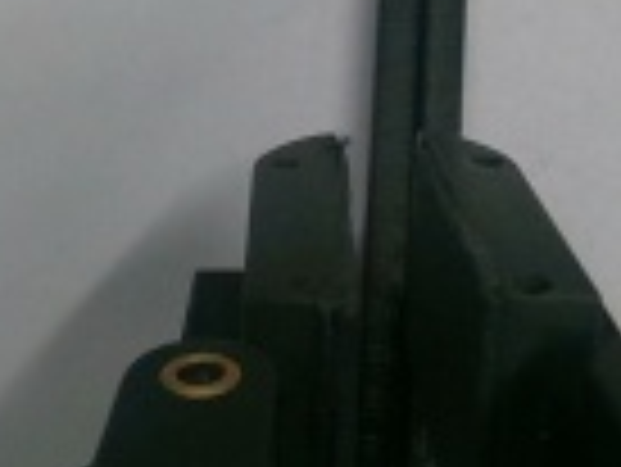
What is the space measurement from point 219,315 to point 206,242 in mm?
36

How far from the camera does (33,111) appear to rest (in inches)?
4.84

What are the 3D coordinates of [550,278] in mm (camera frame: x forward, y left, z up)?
(75, -18, -3)

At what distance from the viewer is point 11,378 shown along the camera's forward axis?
0.366 feet

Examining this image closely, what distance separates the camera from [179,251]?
4.69 inches

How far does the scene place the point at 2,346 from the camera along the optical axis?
113 millimetres

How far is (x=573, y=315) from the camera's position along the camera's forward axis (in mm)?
73

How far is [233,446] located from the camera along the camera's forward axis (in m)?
0.062

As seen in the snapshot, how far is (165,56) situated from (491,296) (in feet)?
0.228

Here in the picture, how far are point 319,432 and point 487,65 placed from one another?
0.075 meters

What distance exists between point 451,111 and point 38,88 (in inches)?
2.05

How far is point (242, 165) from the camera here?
0.124 metres

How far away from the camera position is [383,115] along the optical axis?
0.372 ft

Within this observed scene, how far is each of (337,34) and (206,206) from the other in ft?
0.100

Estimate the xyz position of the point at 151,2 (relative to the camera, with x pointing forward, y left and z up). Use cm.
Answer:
(13.0, 2.1, 3.1)

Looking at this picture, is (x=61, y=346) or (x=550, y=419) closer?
(x=550, y=419)

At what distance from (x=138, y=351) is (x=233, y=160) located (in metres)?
0.027

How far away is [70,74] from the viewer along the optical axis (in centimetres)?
12.5

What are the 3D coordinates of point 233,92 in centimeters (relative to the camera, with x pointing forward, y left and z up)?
(12.7, 1.0, 1.8)

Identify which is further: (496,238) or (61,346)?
(61,346)
